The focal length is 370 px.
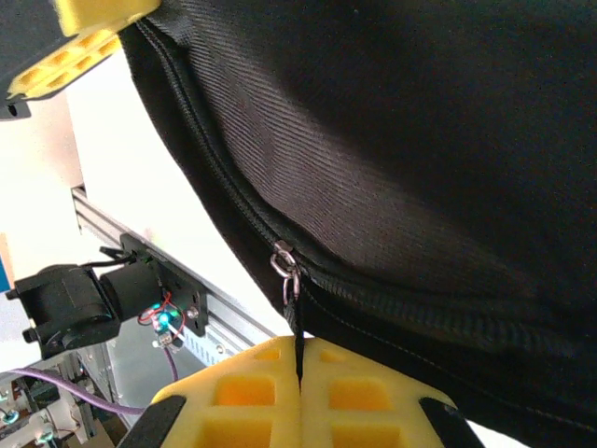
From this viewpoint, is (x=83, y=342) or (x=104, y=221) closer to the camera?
(x=83, y=342)

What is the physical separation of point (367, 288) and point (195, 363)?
0.445 m

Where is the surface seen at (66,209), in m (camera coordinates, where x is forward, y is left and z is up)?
(0.655, 0.413, 0.024)

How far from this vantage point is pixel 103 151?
0.500 m

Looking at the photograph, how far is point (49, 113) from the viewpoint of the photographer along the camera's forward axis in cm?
57.9

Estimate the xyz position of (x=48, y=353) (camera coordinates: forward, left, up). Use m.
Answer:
(0.356, 0.242, -0.128)

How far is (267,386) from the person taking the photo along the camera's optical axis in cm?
7.2

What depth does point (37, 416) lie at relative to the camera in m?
1.103

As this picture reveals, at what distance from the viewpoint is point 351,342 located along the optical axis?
0.309 ft

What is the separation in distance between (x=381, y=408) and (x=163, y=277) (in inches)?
16.56

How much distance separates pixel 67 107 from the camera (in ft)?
1.948

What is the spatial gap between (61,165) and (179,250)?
362mm

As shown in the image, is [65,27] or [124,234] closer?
[65,27]

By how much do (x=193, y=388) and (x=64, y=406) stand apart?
1.407 m

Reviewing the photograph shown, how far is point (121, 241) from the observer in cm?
52.2

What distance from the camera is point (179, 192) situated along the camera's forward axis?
0.381 metres

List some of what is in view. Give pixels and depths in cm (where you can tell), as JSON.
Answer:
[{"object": "backpack", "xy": [420, 140]}, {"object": "metal rail", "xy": [218, 323], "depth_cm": 40.1}, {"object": "metal slider", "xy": [282, 259], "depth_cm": 10.5}]

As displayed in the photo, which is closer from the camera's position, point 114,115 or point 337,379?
point 337,379
